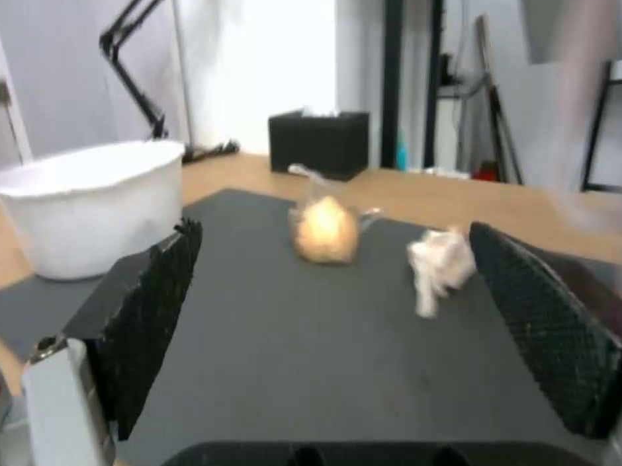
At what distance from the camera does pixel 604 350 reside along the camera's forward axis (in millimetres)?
70

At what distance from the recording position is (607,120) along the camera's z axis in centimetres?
222.3

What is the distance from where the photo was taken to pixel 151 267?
0.294 ft

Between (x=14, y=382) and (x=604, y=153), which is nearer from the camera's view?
(x=14, y=382)

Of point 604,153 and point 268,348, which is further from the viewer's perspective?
point 604,153

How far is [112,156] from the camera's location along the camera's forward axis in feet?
1.753

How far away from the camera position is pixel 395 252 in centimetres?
41.3

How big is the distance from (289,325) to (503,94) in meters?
2.825

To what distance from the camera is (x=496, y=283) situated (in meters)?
0.107

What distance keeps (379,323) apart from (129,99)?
45.99 inches

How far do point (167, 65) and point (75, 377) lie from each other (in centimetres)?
109.8

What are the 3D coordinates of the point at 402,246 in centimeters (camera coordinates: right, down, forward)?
(12.2, 1.3, 42.5)

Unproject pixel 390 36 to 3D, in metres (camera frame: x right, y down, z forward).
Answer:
(0.197, -0.368, 0.794)

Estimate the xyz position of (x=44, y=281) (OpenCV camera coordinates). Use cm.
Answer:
(-33.9, 4.7, 40.5)

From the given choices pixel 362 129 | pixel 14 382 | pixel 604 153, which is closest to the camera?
pixel 14 382

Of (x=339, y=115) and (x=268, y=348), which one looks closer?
(x=268, y=348)

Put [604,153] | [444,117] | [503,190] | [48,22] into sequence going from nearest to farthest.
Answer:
1. [503,190]
2. [48,22]
3. [444,117]
4. [604,153]

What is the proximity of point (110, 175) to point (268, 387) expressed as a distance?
44.1cm

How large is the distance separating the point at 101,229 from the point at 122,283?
341 millimetres

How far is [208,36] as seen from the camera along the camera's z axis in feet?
3.070

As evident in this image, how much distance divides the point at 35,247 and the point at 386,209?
1.570 feet

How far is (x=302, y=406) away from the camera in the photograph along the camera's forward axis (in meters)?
0.237

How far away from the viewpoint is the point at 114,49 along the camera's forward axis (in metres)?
0.865
